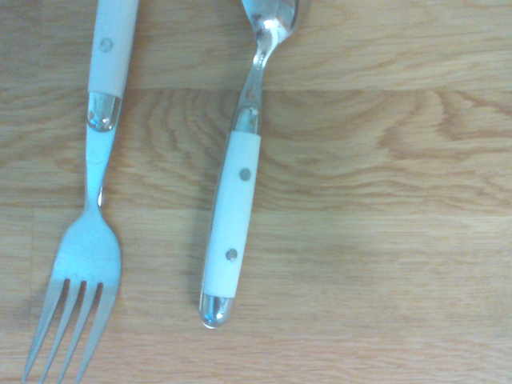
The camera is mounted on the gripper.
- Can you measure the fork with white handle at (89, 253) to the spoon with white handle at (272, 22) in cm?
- It's about 11.8 centimetres.
